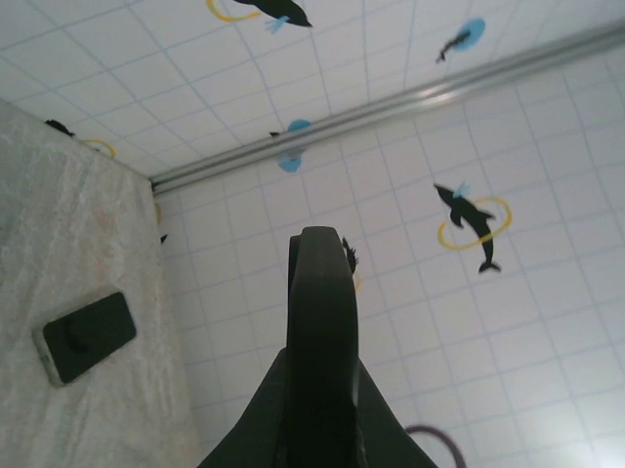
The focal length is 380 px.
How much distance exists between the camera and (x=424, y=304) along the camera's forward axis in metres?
0.68

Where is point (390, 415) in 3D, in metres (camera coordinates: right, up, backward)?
(0.013, -0.029, -0.062)

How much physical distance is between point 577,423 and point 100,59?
2.869 feet

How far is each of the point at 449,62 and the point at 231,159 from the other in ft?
1.42

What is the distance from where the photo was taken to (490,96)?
71.5 centimetres

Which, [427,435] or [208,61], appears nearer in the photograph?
[208,61]

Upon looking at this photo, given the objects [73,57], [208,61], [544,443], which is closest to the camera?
[73,57]

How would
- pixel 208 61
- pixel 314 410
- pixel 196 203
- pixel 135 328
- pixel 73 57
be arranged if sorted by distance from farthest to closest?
pixel 196 203 > pixel 135 328 > pixel 208 61 > pixel 73 57 > pixel 314 410

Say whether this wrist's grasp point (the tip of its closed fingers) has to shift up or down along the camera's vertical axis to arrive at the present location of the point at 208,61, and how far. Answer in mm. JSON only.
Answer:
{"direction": "up", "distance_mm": 265}

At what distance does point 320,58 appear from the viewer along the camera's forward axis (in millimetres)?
560

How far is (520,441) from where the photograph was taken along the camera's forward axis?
62.6cm

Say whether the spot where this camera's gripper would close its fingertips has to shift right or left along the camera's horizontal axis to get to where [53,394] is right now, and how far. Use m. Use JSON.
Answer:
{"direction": "left", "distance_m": 0.273}

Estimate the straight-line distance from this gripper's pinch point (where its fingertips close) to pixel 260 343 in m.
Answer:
0.65

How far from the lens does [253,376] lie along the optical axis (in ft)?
2.32

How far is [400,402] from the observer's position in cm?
66.4

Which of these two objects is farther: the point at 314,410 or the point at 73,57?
the point at 73,57

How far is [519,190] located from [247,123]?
1.644ft

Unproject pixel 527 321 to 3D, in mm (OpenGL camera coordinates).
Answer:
(371, -146, -651)

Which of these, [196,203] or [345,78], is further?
[196,203]

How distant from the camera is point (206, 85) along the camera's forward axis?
551mm

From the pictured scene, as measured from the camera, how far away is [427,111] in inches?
28.79

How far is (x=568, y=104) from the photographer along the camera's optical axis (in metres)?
0.69

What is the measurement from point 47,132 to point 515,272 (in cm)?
75.2

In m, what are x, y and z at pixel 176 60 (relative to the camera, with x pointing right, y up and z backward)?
(-0.174, 0.225, -0.489)

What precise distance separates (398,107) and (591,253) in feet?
1.38

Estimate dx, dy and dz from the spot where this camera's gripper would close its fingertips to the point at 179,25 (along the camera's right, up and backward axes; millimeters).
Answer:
(-154, 275, -341)

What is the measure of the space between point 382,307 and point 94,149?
0.55 meters
